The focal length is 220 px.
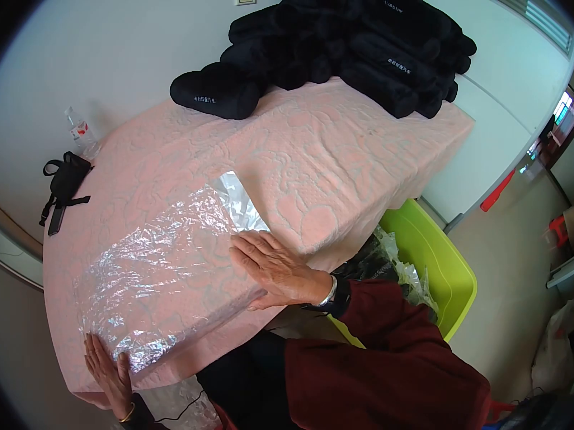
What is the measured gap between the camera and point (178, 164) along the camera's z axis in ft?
1.60

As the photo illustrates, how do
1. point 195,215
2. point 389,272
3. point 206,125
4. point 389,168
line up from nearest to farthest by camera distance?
1. point 195,215
2. point 389,168
3. point 206,125
4. point 389,272

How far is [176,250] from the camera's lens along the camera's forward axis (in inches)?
14.52

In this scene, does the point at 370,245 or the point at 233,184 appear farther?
the point at 370,245

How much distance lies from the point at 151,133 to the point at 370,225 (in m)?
0.70

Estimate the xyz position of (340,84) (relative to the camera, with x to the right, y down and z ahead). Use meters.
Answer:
(0.199, -0.504, 0.719)

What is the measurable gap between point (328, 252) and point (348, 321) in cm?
21.5

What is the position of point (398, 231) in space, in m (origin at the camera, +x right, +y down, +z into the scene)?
(0.506, 0.072, 0.912)

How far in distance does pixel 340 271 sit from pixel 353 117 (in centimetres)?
51.3

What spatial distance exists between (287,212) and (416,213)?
63.7cm

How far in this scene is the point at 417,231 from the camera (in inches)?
32.52

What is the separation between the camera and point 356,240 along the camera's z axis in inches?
21.37

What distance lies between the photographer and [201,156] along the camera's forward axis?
498 millimetres

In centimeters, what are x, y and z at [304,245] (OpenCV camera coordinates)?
(3.1, 5.4, 38.7)

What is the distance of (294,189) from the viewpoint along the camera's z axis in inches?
17.67

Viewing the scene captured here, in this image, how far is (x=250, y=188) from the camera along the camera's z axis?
45.2cm

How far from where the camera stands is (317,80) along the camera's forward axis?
27.89 inches

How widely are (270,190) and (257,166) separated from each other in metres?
0.07

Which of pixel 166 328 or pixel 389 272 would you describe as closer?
pixel 166 328

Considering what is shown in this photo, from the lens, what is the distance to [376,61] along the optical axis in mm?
555

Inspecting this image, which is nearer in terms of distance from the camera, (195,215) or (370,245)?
(195,215)

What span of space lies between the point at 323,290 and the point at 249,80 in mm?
524

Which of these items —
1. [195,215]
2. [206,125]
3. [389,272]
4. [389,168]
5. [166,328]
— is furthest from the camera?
[389,272]
